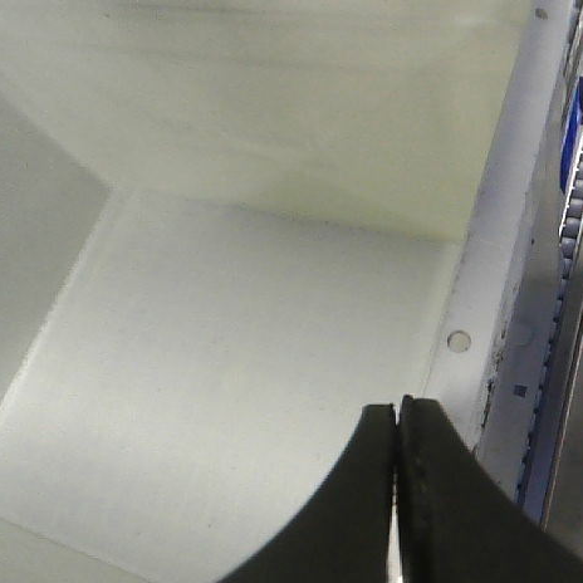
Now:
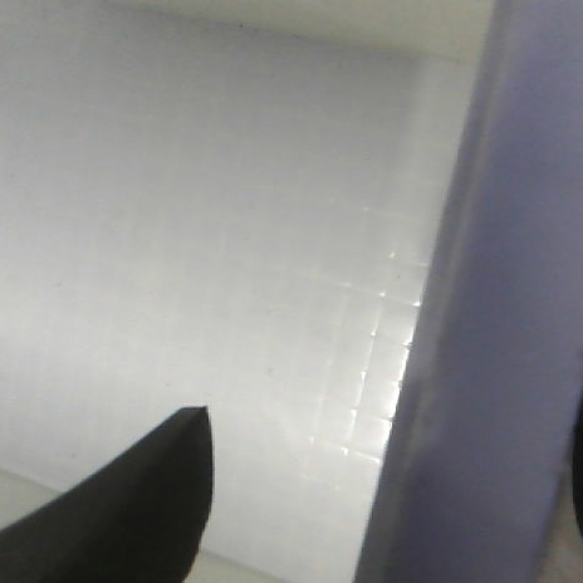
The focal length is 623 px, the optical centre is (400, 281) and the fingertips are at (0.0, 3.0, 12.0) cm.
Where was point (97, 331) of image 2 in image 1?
[185, 426]
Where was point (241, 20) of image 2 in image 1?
[327, 218]
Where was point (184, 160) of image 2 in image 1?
[273, 304]
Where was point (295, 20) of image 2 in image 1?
[364, 217]
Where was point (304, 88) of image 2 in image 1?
[364, 261]
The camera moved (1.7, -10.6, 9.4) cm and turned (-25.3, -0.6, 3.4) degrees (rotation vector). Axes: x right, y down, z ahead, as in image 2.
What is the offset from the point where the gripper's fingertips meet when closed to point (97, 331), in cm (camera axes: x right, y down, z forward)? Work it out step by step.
In image 1: (185, 426)
Lens distortion: small
With the camera's turn undone = (185, 426) rotated by (25.3, 0.6, -3.4) degrees = (195, 159)
Shift in y = 159 − 331 = -172 px
Pixels from centre = 159 − 281 = -122 px
Depth = (focal length × move down − pixels from centre × move ahead) ÷ shift = (623 × (-10.6) − (-122) × 9.4) ÷ (-172) = (-6603.8 − (-1146.8)) ÷ (-172) = -5457 ÷ (-172) = 31.7 cm
Right of the camera = (x − centre x) × depth ÷ focal length = (97 − 400) × 31.7 ÷ 623 = -15.4 cm
Down from the camera = (y − centre y) × depth ÷ focal length = (331 − 281) × 31.7 ÷ 623 = 2.5 cm
From the fingertips = (right, down, depth) − fingertips = (-15.4, 2.5, 31.7) − (0.0, 3.0, 12.0) = (-15.4, -0.5, 19.7) cm
Between the fingers? no
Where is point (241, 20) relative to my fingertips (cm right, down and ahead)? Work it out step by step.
In image 1: (327, 218)
Lens distortion: small
With the camera's turn undone = (327, 218) rotated by (25.3, 0.6, -3.4) degrees = (309, -88)
Shift in y = -88 − 20 = -108 px
Pixels from centre = -88 − 281 = -369 px
Depth = (focal length × move down − pixels from centre × move ahead) ÷ shift = (623 × (-10.6) − (-369) × 9.4) ÷ (-108) = (-6603.8 − (-3468.6)) ÷ (-108) = -3135.2 ÷ (-108) = 29.0 cm
Right of the camera ≈ -7.3 cm
Down from the camera ≈ -12.0 cm
From the fingertips = (right, down, depth) − fingertips = (-7.3, -12.0, 29.0) − (0.0, 3.0, 12.0) = (-7.3, -15.0, 17.0) cm
Between the fingers? no
